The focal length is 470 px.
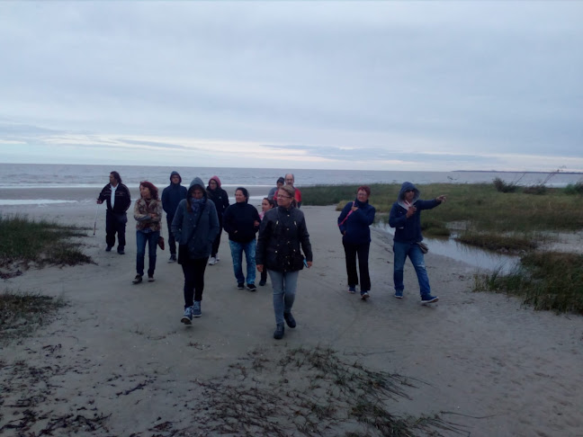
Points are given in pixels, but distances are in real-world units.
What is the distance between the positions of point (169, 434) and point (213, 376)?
1074mm

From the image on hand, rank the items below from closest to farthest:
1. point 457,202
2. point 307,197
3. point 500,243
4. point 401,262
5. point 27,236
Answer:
point 401,262
point 27,236
point 500,243
point 457,202
point 307,197

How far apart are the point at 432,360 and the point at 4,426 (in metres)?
4.16

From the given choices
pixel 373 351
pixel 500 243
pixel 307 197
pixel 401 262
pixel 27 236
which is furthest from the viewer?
pixel 307 197

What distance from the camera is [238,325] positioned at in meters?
6.18

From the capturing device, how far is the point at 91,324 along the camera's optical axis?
582 cm

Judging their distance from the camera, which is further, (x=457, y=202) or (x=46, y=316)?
(x=457, y=202)

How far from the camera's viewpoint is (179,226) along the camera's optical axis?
20.7ft

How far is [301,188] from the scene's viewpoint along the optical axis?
43.2 m

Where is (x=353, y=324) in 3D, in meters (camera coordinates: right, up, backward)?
(0.86, -1.48, -6.54)

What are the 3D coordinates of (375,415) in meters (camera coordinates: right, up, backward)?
(0.71, -1.66, -3.93)

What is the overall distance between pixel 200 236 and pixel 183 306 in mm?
1400

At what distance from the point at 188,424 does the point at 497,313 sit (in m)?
5.33

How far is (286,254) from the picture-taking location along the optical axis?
18.5 feet

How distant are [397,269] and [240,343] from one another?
342 cm

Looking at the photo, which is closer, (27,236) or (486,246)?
(27,236)

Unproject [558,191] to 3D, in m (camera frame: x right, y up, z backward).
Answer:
(19.14, 1.90, -33.47)

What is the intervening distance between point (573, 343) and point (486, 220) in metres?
13.7

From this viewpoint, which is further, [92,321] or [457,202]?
[457,202]

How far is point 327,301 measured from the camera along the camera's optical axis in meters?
7.64

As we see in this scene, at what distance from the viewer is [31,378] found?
13.8 feet

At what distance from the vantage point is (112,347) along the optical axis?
5105 millimetres

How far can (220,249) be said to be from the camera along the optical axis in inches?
471
